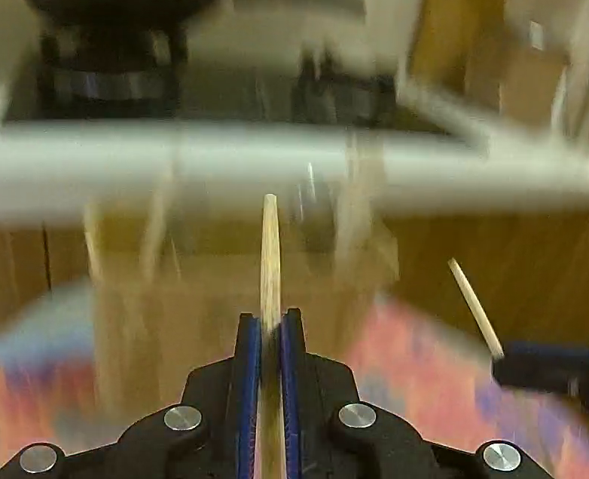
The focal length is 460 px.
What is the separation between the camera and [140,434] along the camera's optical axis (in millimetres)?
79

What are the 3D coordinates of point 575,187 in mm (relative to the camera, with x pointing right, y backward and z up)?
(548, -777, 93)

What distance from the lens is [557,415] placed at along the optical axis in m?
0.394

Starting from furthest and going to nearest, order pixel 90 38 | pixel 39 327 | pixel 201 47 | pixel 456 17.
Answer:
1. pixel 456 17
2. pixel 201 47
3. pixel 90 38
4. pixel 39 327

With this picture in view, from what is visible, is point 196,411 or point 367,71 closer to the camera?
point 196,411

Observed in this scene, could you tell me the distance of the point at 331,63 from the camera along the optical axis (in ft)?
2.593

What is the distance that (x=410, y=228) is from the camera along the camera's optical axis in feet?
2.067

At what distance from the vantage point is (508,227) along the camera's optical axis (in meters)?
0.754

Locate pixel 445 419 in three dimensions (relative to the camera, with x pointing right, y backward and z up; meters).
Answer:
(0.133, -0.369, -0.157)

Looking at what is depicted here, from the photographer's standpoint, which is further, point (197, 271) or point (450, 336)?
point (450, 336)

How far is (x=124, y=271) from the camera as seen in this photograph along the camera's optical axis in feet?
0.724

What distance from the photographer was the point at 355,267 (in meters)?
0.286

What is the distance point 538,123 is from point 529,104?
5.8 cm

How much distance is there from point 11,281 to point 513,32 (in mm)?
1090

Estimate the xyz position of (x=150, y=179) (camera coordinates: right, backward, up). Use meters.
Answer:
(-0.129, -0.399, 0.053)

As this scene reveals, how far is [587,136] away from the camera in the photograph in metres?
1.032

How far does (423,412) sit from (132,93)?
0.498 metres

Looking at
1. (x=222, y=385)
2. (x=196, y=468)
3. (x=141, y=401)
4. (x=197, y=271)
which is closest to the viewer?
(x=196, y=468)

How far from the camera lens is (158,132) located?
0.460 meters

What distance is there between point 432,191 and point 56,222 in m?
0.447

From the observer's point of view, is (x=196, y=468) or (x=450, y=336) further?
(x=450, y=336)

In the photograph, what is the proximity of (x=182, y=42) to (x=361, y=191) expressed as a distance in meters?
0.472

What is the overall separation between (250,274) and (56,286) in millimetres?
294
